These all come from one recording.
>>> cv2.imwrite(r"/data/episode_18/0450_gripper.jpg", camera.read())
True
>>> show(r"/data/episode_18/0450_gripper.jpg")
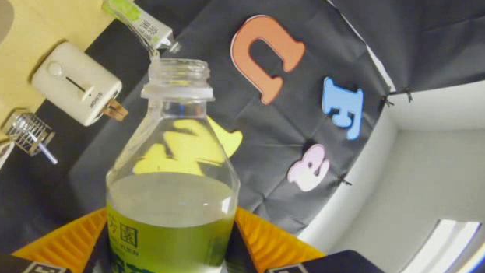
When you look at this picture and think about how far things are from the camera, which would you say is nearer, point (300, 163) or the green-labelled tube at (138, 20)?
the green-labelled tube at (138, 20)
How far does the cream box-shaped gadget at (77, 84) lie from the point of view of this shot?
419 mm
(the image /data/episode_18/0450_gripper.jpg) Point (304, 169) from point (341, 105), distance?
420 mm
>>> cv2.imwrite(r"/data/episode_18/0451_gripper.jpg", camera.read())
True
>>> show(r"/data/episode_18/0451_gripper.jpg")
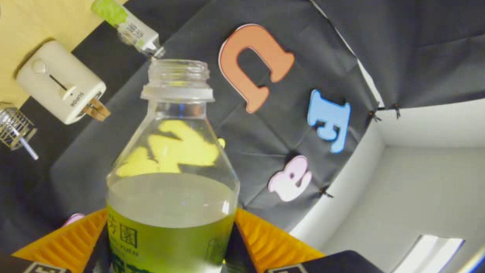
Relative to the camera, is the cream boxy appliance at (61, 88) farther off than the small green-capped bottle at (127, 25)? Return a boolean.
false
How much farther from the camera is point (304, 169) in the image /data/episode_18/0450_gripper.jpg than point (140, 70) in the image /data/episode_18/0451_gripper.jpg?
448 mm
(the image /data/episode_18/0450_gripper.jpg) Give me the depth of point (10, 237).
574 mm
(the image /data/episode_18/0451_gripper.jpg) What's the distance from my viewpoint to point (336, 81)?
1256 mm
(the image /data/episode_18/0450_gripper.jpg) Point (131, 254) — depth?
95 mm
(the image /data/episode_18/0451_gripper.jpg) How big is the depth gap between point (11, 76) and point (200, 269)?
269 mm
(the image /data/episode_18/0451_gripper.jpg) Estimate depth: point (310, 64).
1134 mm
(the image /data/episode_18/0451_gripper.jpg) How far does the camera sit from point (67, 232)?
88 mm
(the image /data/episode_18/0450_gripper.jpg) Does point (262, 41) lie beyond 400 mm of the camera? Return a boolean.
true
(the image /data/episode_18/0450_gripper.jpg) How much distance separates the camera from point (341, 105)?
1249 mm
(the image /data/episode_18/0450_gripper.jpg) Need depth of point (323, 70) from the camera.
1138 mm
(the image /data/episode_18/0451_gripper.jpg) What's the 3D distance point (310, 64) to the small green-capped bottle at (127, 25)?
892 mm
